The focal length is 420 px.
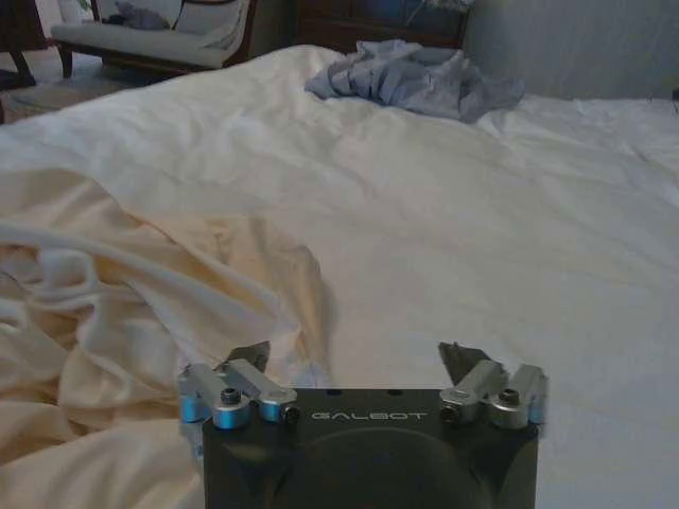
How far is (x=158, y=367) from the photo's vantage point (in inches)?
9.82

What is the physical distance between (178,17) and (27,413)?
4.102 metres

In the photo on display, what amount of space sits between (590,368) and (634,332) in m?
0.074

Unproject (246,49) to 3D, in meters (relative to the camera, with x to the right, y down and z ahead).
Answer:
(-0.602, -1.424, 2.832)

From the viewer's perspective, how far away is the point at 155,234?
0.298 metres

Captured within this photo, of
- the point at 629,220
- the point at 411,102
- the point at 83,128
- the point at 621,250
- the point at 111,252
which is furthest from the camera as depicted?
the point at 411,102

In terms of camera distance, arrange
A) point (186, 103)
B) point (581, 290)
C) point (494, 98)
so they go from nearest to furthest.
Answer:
point (581, 290)
point (186, 103)
point (494, 98)

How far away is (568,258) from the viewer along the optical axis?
1.470ft

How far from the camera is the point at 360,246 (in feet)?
1.412

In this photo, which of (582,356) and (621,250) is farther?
(621,250)

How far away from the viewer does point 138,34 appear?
311.6cm

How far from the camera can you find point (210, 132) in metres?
0.678

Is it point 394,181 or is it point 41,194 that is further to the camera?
point 394,181

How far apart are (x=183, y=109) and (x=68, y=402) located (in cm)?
63.2

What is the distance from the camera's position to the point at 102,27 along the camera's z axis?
3168mm

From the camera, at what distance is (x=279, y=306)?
284 mm

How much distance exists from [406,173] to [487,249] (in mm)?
207

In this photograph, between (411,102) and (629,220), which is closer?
(629,220)

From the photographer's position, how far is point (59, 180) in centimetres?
30.4

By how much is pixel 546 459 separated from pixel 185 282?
24.7 centimetres

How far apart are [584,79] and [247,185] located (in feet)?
10.794

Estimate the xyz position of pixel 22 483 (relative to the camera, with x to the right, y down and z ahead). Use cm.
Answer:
(-14.5, 10.5, 19.2)

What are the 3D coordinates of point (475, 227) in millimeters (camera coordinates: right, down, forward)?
(168, -35, 494)
